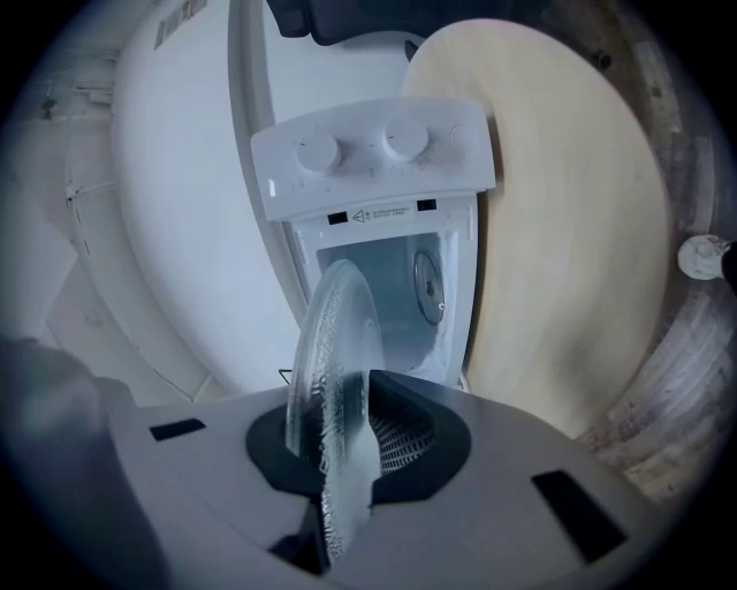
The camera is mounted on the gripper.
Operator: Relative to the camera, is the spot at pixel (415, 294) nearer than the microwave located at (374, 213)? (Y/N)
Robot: N.
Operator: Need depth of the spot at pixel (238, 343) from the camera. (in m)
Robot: It's 1.278 metres away.
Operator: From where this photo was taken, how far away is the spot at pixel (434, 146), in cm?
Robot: Estimated at 12.8 centimetres.
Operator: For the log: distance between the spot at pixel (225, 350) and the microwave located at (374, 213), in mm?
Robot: approx 1935 millimetres
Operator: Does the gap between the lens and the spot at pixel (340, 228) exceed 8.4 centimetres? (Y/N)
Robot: Y.
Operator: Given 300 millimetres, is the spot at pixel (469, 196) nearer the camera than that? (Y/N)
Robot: Y.
